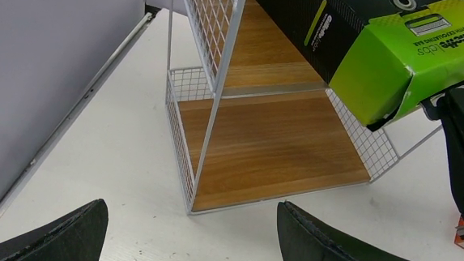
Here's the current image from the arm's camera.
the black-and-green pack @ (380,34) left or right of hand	Right.
